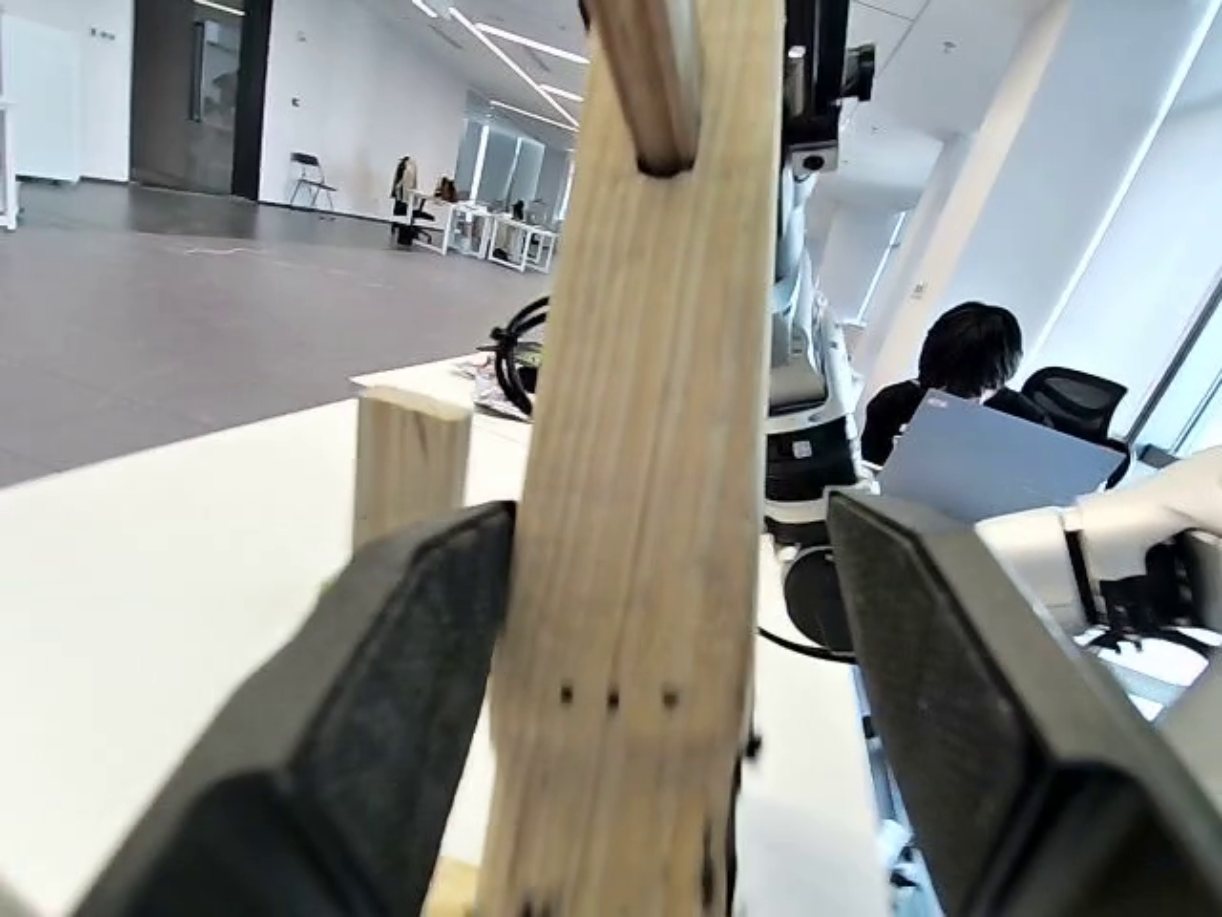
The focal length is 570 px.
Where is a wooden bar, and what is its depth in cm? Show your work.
Position in the image: (621, 669)
Edges: (531, 451), (762, 467)
Size in pixels = √((762 - 531)² + (467 - 451)²) = 232 px
True size ≈ 3.7 cm
Distance = focal length · true size / size in pixels = 570 · 3.7 / 232 = 9.1 cm
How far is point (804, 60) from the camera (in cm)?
19.3
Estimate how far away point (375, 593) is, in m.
0.063
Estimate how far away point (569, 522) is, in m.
0.091
